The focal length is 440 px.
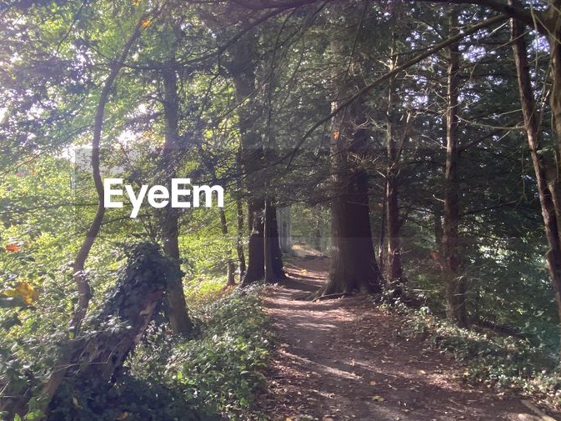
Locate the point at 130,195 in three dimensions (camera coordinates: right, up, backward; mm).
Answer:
(-2412, 250, -6734)

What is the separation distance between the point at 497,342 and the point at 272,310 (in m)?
4.50

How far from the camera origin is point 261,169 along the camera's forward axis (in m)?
5.55

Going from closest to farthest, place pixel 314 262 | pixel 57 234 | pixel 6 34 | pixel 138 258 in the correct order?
pixel 6 34 → pixel 138 258 → pixel 57 234 → pixel 314 262

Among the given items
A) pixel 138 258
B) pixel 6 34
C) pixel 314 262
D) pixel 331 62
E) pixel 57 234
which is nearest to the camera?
pixel 6 34

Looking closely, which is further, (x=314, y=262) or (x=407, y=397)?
(x=314, y=262)

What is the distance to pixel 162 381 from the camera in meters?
4.53

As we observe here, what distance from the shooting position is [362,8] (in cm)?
449

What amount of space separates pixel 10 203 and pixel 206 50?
431 cm

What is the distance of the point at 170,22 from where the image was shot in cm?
430

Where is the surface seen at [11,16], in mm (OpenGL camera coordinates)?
(-2243, 1617, -3350)

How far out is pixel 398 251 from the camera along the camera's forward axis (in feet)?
31.1

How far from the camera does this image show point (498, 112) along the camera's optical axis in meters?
7.01

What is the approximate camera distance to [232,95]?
17.9ft

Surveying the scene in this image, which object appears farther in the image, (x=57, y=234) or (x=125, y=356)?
(x=57, y=234)

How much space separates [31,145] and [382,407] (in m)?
5.47

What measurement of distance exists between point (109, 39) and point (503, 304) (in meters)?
6.60

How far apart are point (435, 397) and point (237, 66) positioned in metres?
4.39

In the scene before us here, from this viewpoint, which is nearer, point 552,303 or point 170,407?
point 170,407

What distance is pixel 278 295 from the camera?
11.8 meters

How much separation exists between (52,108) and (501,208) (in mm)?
6998

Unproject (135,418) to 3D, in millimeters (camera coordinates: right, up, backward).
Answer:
(-1345, -1895, -3962)

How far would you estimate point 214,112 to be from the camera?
217 inches
